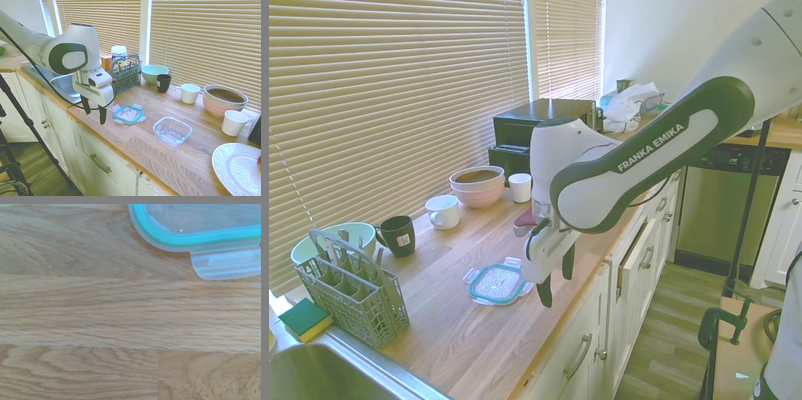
### Based on this photo, what's the distance between the lid at [201, 222] and the spot at pixel [189, 227]? Use a full sentence.
Taking depth into account, the lid at [201, 222] and the spot at pixel [189, 227] are 1.0cm apart.

### Report the depth value at the lid at [201, 222]. Tell me briefly.
The lid at [201, 222] is at a depth of 21.8cm.

### Does the spot at pixel [90, 295] fall at a range of less than 43cm from the camera?
Yes

### What distance is the spot at pixel [10, 317] from the camera at? Use a full sentence.
The estimated depth of the spot at pixel [10, 317] from the camera is 21.3cm.

### Estimate the real-world distance between the spot at pixel [81, 327] and the spot at pixel [70, 204]. Use a full sentence.
The spot at pixel [81, 327] and the spot at pixel [70, 204] are 9.2cm apart.

### Quick one: depth of the spot at pixel [247, 351]? Use a full sentence.
The camera's distance to the spot at pixel [247, 351] comes out to 21.2cm.

### Guess how far the spot at pixel [189, 227] is from the lens. Use a full sentence.
In this image, the depth of the spot at pixel [189, 227] is roughly 21.7cm.

### Let me know the depth of the spot at pixel [81, 327]. Use a full sentence.
Along the camera's viewing axis, the spot at pixel [81, 327] is 21.3cm out.

